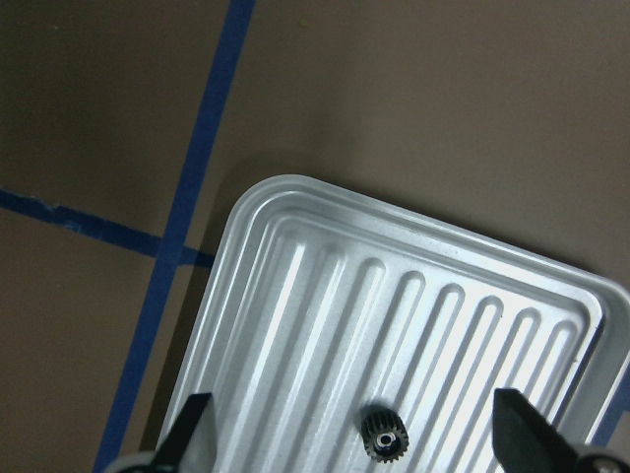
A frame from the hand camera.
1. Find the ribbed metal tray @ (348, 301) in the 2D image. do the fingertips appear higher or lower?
lower
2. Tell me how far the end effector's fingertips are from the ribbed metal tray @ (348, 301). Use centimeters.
6.0 centimeters
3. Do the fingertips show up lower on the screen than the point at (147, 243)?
yes
